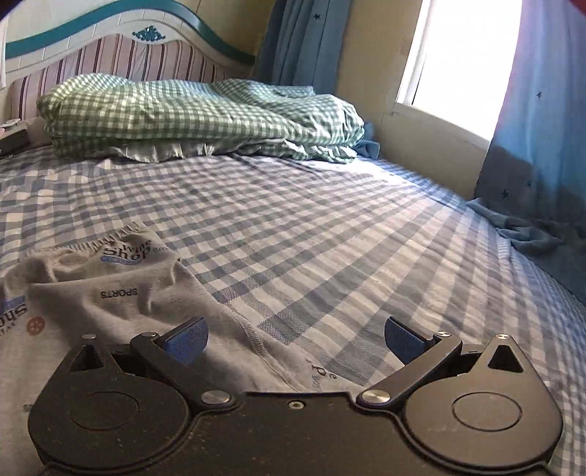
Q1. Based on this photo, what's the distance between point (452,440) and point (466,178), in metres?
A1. 1.216 metres

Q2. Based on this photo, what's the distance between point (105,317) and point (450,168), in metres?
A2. 1.241 metres

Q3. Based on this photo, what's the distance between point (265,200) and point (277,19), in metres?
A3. 1.352 metres

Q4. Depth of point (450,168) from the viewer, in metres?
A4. The depth is 1.008 metres.

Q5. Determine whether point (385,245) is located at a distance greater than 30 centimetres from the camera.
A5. yes

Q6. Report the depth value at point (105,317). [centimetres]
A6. 13.5 centimetres, roughly.

